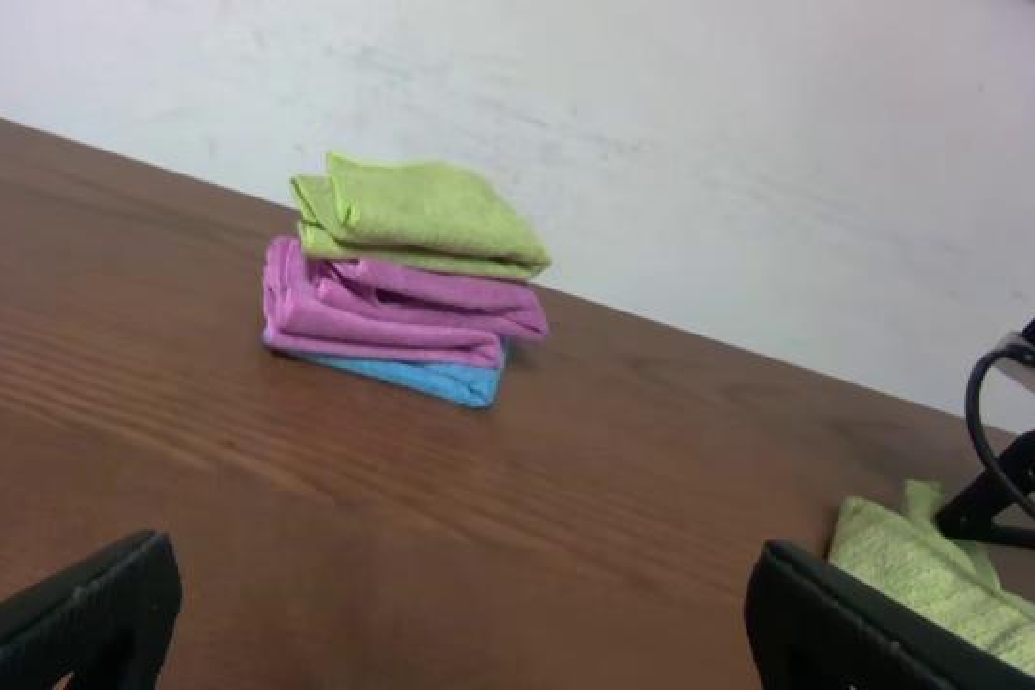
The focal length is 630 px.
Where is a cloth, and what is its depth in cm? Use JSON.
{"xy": [418, 213], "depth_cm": 38.8}
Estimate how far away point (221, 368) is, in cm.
37.3
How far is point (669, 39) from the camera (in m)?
0.541
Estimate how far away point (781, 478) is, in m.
0.455
